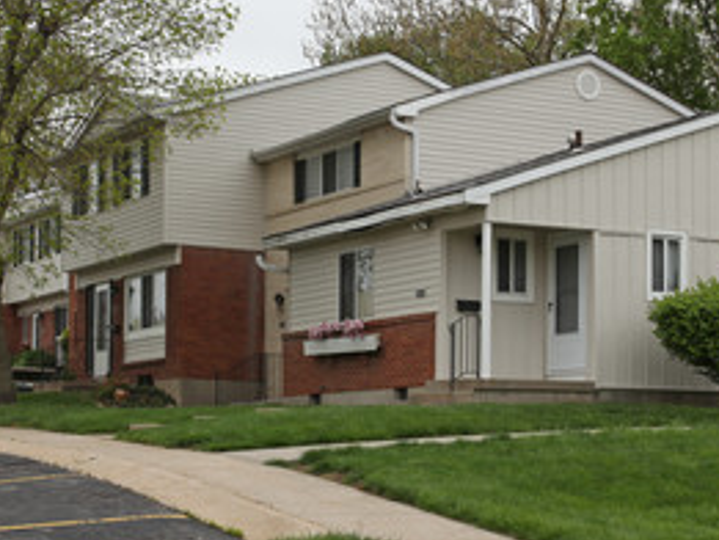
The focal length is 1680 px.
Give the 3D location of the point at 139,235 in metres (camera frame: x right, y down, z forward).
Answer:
(-4.99, -0.78, 38.01)

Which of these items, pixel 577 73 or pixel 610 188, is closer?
pixel 610 188

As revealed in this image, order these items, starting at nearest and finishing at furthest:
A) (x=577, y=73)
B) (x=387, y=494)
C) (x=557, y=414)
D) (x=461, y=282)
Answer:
(x=387, y=494), (x=557, y=414), (x=461, y=282), (x=577, y=73)

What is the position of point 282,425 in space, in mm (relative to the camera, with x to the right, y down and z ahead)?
(-1065, 2147, 23210)

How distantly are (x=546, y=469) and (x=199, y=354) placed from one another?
18549mm

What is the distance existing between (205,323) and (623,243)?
37.1 feet

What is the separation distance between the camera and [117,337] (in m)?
40.3

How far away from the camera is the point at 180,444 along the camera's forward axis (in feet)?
74.8

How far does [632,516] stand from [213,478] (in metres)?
4.85

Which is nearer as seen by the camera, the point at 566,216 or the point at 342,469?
the point at 342,469

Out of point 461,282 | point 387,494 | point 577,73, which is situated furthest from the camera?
point 577,73

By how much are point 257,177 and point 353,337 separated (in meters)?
8.11

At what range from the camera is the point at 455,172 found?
1322 inches

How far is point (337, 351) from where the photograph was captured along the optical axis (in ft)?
103

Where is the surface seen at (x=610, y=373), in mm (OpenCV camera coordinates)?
(4294, 1768, 28811)

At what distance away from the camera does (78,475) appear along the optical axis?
19771 mm

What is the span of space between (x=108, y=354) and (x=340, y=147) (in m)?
9.15

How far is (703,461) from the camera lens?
65.3 ft

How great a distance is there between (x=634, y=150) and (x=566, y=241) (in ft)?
6.57

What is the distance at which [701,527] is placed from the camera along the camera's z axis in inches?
667

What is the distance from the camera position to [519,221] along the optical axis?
1111 inches

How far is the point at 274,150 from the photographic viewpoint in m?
37.3
